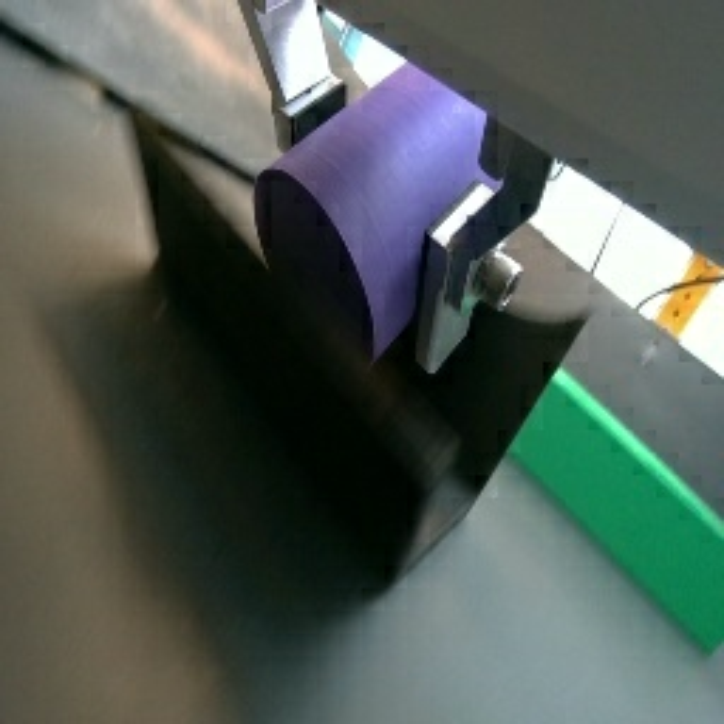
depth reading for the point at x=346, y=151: 4 in
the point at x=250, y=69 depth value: 16 in
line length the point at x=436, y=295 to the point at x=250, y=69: 14 in
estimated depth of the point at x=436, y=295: 5 in
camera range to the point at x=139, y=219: 7 in
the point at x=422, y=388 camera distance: 7 in
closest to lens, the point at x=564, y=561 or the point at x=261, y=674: The point at x=261, y=674
